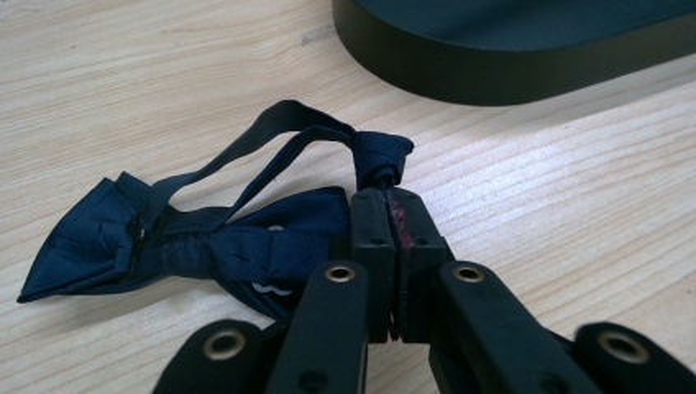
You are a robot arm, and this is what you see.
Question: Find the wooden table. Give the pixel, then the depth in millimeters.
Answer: (164, 66), 184 mm

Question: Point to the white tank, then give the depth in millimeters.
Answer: White tank not found.

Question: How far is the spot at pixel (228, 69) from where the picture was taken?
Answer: 180 mm.

